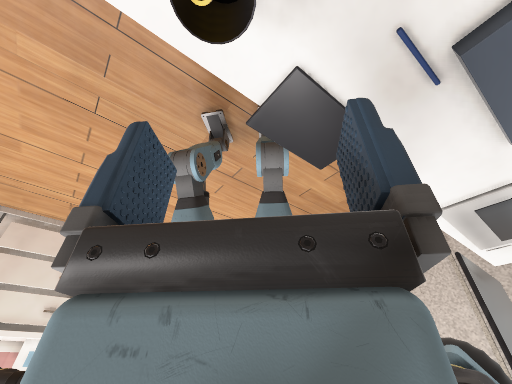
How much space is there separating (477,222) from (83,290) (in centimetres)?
101.3

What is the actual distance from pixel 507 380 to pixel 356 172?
1.204ft

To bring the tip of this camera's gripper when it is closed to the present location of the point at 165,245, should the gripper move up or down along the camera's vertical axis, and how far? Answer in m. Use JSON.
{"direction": "down", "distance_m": 0.043}

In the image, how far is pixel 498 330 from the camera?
0.532 metres

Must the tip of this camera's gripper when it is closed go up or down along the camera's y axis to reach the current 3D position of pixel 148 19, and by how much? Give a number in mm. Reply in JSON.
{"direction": "up", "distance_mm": 208}

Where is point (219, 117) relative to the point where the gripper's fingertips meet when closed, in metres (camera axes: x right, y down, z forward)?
(-0.196, -0.380, 1.186)

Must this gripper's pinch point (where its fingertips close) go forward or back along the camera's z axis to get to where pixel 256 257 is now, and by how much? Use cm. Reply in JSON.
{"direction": "back", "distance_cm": 6.6}

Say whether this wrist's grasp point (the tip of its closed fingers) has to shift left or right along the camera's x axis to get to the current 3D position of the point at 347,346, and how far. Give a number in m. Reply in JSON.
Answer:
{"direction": "right", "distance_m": 0.022}

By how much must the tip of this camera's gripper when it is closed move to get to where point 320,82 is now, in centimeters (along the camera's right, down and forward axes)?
(11.1, -15.4, 27.0)

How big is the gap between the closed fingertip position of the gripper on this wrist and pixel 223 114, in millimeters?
1246

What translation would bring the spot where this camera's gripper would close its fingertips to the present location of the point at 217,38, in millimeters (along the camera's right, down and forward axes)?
(-37, -135, 126)

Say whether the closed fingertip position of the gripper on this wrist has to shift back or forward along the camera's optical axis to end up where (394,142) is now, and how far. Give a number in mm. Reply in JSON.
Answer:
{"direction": "back", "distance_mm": 40}

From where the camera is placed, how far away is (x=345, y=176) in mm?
120

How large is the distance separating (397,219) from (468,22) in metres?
0.435

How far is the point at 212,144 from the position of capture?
1.092 meters

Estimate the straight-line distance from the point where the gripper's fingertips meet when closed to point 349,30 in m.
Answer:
0.317

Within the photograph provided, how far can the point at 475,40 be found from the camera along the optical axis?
32.6 cm

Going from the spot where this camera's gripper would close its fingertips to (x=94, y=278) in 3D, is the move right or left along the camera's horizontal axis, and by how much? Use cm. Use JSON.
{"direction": "left", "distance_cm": 4.0}

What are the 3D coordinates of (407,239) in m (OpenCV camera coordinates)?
(0.038, 0.012, 0.060)

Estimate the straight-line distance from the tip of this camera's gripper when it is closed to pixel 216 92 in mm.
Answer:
1208
